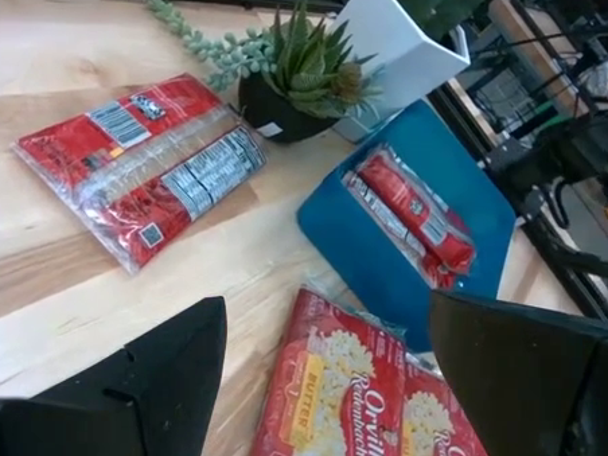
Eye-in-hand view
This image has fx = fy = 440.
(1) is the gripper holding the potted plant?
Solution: no, the plant is sitting on the table.
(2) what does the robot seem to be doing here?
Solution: it seems to be handling popcorn packets, probably packing them into the blue box or taking them out.
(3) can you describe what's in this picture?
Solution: a light wooden table holds red popcorn packets, some lying flat and some tucked into a blue box. there's a small plant in a black pot near the top, next to a white container. two dark gripper fingers reach in from the bottom, and there's some blurry equipment off to the right.
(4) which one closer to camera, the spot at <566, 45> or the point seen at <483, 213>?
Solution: The point seen at <483, 213>.
